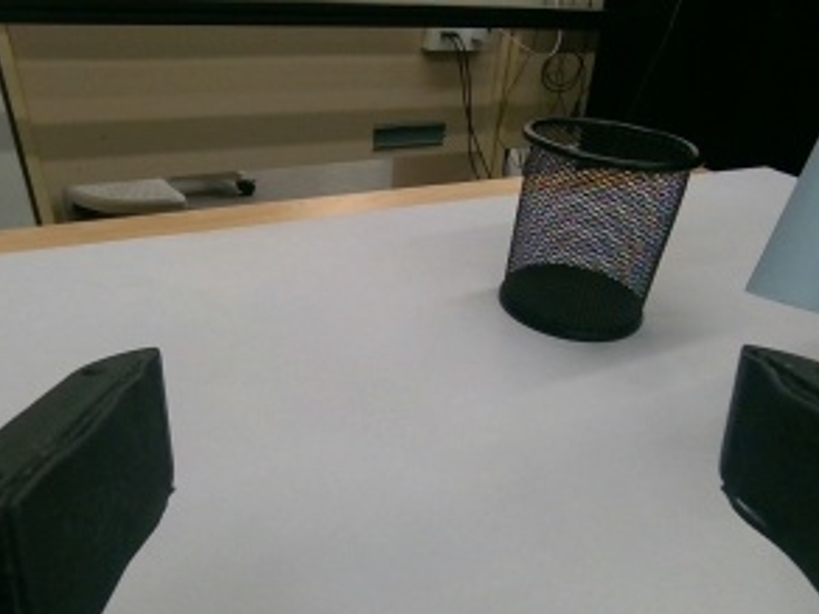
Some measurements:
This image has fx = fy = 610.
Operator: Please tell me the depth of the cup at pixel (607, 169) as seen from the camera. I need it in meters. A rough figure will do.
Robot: About 0.28 meters
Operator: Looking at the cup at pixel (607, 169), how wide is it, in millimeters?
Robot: About 75 millimeters
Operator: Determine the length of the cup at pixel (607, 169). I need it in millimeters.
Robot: About 126 millimeters
